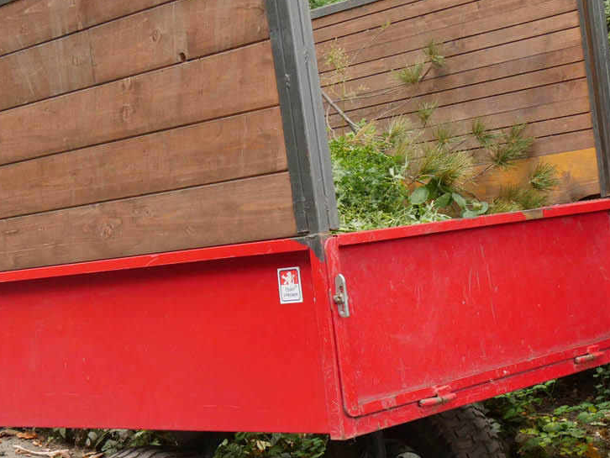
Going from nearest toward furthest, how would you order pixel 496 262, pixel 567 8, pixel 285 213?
pixel 285 213 → pixel 496 262 → pixel 567 8

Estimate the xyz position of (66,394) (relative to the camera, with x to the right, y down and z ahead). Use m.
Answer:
(-0.83, 0.58, 3.40)

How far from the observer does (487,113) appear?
14.5ft

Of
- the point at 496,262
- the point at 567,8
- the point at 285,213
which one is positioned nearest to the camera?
the point at 285,213

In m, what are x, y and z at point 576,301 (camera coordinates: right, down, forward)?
(0.93, 0.26, 3.63)

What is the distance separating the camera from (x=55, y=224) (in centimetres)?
330

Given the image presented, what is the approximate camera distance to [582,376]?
17.5 ft

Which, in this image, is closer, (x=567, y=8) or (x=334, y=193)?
(x=334, y=193)

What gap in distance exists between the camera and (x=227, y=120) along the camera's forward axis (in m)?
2.87

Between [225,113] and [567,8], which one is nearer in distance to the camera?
[225,113]

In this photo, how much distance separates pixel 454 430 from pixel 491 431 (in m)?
0.16

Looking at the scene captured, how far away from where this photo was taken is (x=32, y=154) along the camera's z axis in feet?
10.9

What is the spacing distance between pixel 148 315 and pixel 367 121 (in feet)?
6.07

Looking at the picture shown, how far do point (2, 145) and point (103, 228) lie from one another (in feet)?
1.84

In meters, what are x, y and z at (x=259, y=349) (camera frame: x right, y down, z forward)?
(-0.13, 0.35, 2.89)

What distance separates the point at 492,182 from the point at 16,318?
2064 millimetres

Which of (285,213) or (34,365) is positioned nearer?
(285,213)

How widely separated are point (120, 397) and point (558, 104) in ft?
6.97

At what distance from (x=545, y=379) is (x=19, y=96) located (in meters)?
2.00

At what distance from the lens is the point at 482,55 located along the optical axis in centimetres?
442

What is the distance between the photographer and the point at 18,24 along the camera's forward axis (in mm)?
3322

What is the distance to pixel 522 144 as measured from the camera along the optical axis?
426 cm

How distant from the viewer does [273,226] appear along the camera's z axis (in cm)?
280
